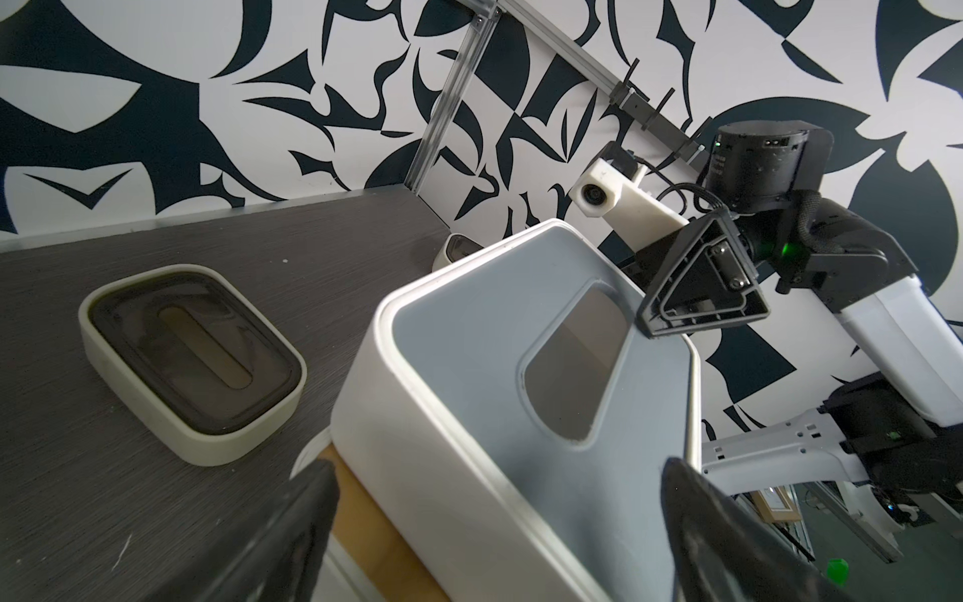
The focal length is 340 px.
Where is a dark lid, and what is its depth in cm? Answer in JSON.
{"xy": [188, 337], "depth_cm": 34.1}
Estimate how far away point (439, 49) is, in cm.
70.8
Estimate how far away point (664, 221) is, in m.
0.244
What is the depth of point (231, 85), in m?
0.459
